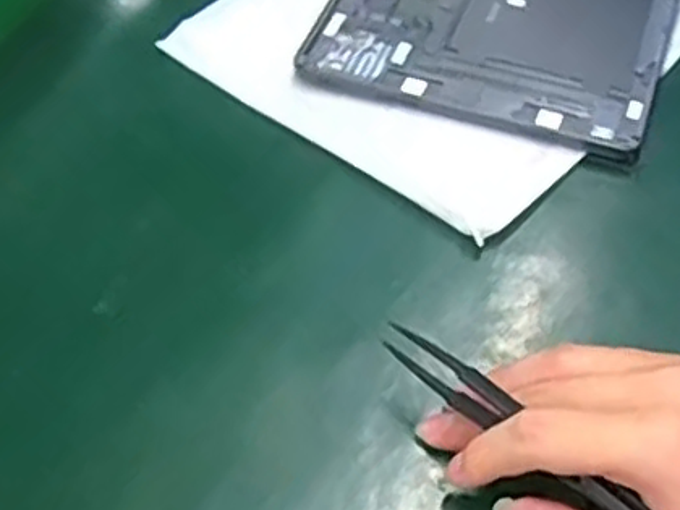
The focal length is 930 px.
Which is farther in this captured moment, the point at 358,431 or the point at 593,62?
the point at 593,62

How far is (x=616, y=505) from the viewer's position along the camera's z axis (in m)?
0.287

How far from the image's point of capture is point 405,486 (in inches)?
13.25

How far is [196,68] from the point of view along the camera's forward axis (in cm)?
46.0

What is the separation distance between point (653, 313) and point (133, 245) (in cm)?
21.8

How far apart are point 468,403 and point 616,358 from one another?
5.3 cm

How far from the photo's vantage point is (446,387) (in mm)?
325

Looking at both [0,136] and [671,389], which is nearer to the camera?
[671,389]

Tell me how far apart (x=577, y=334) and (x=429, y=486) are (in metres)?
0.084

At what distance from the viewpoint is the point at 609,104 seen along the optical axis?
428mm

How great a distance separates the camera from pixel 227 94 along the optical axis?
0.449m

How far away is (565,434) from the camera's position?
0.282 meters

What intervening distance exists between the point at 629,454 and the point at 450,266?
0.135 meters

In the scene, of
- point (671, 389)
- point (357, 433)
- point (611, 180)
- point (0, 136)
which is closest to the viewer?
point (671, 389)

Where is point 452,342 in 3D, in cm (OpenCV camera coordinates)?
(4.5, 3.5, 37.1)

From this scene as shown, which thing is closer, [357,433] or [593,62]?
[357,433]

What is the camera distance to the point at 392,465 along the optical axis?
0.342 metres

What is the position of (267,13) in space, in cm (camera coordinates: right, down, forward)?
(-3.5, -12.1, 47.7)

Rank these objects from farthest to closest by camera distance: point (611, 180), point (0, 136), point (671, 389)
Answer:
point (0, 136) > point (611, 180) > point (671, 389)

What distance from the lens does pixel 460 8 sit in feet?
1.550

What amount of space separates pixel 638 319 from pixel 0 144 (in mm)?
291

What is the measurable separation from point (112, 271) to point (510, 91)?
0.195m

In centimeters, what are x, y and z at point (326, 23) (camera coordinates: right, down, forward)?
(-0.6, -11.5, 47.2)
